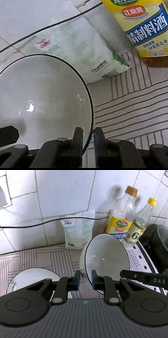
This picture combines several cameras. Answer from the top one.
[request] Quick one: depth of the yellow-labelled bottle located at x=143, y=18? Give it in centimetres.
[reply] Maybe 22.0 cm.
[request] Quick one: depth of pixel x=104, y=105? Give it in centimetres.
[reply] Maybe 33.5 cm.
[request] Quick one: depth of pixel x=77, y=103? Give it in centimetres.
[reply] Maybe 16.7 cm.
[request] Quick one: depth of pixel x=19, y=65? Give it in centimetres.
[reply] Maybe 17.3 cm.
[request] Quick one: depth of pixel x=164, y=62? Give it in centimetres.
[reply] Maybe 28.3 cm.
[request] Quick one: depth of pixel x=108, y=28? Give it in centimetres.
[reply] Maybe 32.6 cm.
